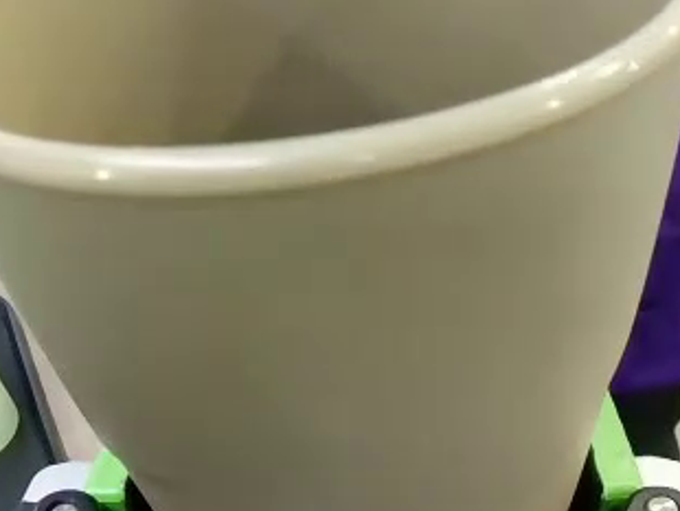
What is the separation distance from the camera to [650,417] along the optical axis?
0.73 meters

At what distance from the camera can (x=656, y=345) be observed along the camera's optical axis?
65.7 cm

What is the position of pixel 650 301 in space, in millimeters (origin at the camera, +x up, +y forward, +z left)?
(-42, 633, -259)

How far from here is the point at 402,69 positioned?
11.6 cm

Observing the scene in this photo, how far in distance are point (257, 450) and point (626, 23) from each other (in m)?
0.06

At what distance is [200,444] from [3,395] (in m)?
0.55

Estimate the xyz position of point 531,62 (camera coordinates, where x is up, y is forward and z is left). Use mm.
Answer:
(26, 102, -26)

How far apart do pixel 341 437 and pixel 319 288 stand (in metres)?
0.02

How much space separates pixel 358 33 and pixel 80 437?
0.52 meters

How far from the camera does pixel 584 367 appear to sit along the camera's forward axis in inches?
3.07

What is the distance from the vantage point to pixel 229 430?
0.236 feet

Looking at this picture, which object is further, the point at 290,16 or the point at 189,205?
the point at 290,16

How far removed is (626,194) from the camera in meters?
0.06

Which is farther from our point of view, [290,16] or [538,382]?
[290,16]

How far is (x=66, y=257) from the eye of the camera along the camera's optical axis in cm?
6.0

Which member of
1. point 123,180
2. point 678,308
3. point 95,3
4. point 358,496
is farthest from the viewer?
point 678,308

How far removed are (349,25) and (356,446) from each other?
67 mm

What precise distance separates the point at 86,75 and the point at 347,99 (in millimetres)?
41

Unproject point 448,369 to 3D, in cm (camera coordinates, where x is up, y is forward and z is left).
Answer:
(-1.0, 6.7, -0.9)

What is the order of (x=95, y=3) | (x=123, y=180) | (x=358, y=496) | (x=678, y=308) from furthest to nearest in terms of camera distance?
(x=678, y=308)
(x=95, y=3)
(x=358, y=496)
(x=123, y=180)

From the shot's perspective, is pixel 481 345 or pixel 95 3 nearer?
pixel 481 345

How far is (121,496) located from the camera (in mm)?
111

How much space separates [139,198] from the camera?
0.178ft
